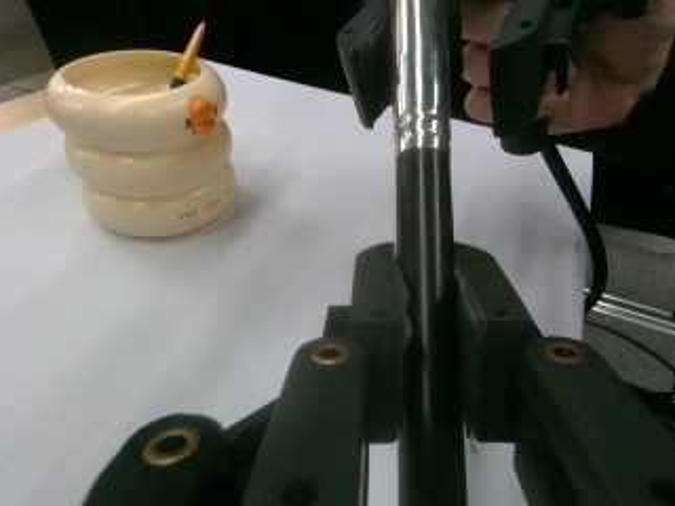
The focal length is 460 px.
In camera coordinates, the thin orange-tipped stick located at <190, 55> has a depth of 30.8 cm.
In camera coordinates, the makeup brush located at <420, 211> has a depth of 8.5 cm.
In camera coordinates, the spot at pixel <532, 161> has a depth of 43.7 cm.
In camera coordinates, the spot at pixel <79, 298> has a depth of 28.0 cm.
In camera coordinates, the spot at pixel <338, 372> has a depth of 6.5 cm.
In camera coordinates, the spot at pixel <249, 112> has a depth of 48.9 cm.
